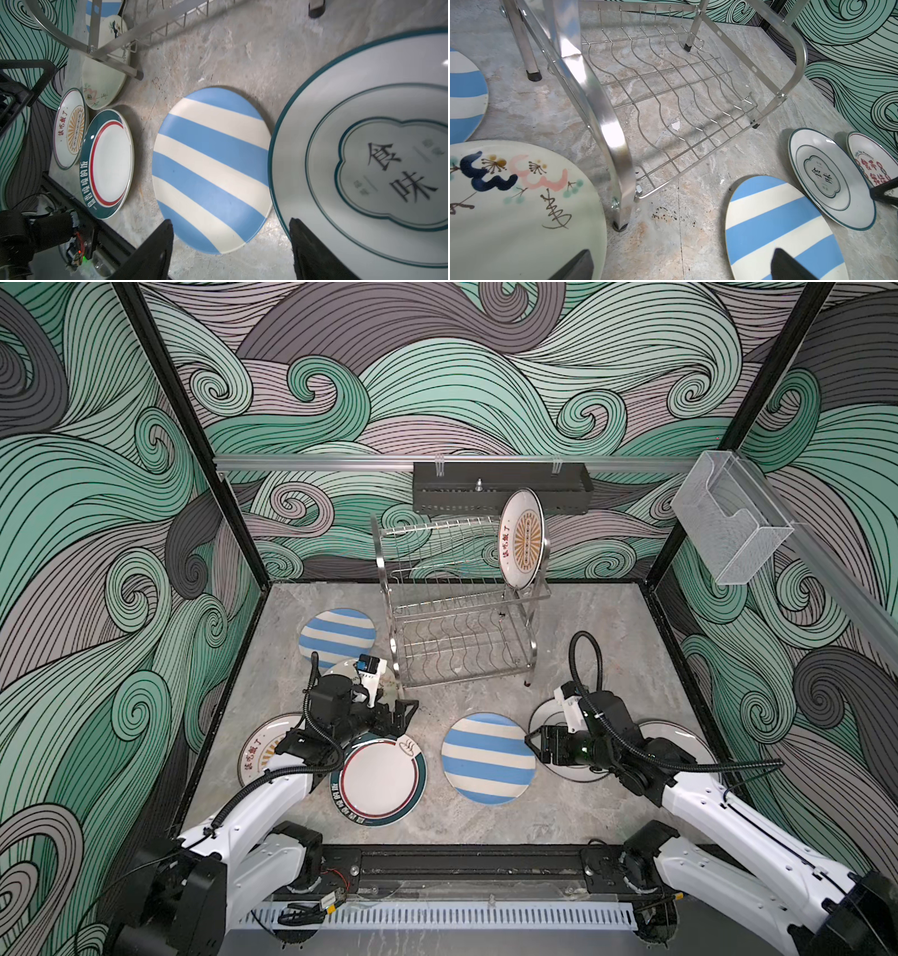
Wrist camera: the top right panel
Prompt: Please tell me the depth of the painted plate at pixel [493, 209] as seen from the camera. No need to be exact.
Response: Approx. 0.17 m.

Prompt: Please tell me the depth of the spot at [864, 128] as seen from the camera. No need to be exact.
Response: Approx. 0.56 m.

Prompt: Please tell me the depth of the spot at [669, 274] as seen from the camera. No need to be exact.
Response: Approx. 0.19 m.

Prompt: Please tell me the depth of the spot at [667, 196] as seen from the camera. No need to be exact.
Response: Approx. 0.24 m.

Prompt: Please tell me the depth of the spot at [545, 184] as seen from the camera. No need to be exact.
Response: Approx. 0.20 m.

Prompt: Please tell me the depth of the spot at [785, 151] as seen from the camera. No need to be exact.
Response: Approx. 0.37 m.

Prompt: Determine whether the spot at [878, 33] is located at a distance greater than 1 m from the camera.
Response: No.

